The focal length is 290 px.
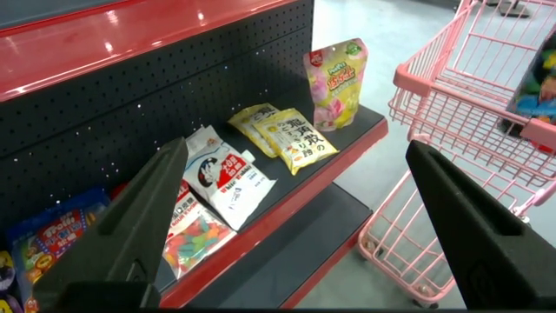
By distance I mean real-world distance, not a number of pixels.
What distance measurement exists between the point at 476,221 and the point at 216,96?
0.644 metres

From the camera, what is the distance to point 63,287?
0.215ft

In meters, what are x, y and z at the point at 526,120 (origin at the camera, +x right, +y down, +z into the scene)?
(0.354, -0.062, 0.403)

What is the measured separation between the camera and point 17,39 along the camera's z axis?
7.28 inches

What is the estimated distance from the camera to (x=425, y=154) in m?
0.111

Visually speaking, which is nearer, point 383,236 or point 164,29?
point 164,29

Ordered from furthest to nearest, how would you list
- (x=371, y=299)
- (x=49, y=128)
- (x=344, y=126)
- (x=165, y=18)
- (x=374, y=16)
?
(x=374, y=16), (x=371, y=299), (x=344, y=126), (x=49, y=128), (x=165, y=18)

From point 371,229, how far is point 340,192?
165mm

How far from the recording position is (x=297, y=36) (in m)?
0.749

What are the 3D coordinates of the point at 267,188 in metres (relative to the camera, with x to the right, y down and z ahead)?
(-0.020, 0.050, 0.570)

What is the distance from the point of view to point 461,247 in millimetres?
88

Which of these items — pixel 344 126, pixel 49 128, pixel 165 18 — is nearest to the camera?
pixel 165 18

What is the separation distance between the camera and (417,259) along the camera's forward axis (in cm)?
88.0

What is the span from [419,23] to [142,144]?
104.70 inches

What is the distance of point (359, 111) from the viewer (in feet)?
2.433

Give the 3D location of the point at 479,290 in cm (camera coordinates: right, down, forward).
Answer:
(5.7, 3.6, 8.0)

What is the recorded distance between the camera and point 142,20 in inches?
8.81

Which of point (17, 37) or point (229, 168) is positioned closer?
point (17, 37)

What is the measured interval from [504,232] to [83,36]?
0.264 metres

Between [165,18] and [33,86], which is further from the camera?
[165,18]

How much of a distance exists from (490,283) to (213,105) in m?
0.655

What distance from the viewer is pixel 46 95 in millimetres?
442

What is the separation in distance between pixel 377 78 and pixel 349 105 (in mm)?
1321
